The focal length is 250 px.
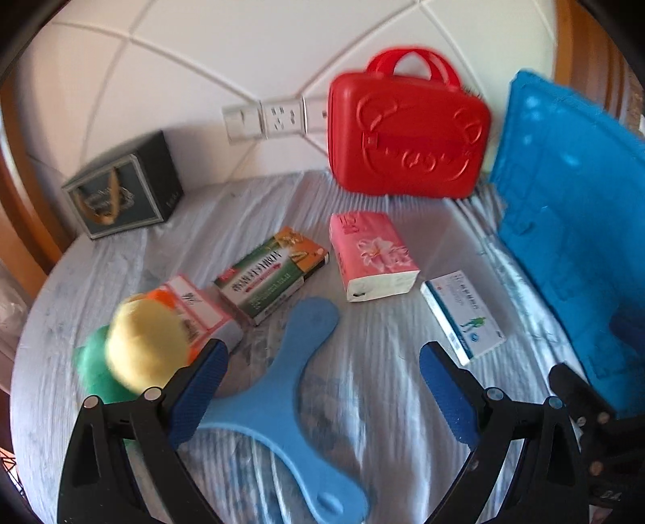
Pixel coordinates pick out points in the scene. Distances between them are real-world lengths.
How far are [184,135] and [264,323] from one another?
43.4cm

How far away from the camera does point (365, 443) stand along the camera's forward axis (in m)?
0.193

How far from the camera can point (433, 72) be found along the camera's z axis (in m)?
0.301

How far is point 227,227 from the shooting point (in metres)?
0.405

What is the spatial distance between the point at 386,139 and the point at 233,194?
31.6 centimetres

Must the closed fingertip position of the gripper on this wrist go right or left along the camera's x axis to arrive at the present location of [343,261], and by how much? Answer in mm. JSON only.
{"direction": "right", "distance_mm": 26}

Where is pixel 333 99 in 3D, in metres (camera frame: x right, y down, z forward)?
(0.020, -0.276, 0.327)

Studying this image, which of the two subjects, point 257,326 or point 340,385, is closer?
point 340,385

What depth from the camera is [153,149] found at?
0.356 m

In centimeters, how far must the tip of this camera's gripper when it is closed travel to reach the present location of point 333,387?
13.4

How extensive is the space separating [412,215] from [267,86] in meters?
0.373

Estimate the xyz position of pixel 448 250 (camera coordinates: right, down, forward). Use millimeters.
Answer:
(199, -33, 351)

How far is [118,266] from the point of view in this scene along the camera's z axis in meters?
0.358

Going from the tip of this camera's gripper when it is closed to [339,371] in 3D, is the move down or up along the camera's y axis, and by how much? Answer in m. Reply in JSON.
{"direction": "down", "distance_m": 0.070}

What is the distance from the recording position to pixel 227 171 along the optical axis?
495 millimetres

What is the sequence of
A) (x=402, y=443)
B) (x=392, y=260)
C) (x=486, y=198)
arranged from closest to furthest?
(x=402, y=443)
(x=392, y=260)
(x=486, y=198)

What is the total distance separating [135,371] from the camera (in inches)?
5.59

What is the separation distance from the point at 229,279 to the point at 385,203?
0.985ft

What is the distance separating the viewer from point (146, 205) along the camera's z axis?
1.278 feet

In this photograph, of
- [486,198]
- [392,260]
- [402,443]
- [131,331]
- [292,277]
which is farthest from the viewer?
[486,198]

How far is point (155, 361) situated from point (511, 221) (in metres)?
0.441

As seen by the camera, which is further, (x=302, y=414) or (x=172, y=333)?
(x=302, y=414)

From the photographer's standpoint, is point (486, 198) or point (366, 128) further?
point (486, 198)

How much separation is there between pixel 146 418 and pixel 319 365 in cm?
21.3

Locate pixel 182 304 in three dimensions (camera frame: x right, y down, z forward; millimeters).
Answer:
(-154, 36, 244)

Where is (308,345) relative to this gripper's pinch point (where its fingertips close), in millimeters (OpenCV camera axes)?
(-14, 45, 131)

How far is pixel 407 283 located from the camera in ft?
0.925
